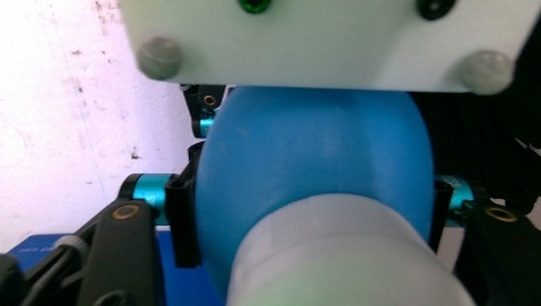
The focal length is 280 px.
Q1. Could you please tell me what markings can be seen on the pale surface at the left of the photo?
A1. Small dark specks and smudges

Q2. How far off is the white cap at (345,255) from the spot at (142,218)? Answer in millimetres. A rough figure will do.
A2. roughly 58 mm

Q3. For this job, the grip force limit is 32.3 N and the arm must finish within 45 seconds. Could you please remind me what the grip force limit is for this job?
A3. 32.3 N

Q4. What distance separates the spot at (364,203) from the camera? Answer in millimetres. A rough figure will do.
A4. roughly 69 mm

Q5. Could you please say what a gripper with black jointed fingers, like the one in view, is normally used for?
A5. It is normally used for grasping and holding objects.

Q6. How far away does the spot at (149,147) sit from the point where this was shot? Answer in millimetres. A rough figure will do.
A6. roughly 270 mm

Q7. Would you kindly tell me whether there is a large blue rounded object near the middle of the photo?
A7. Yes, there is.

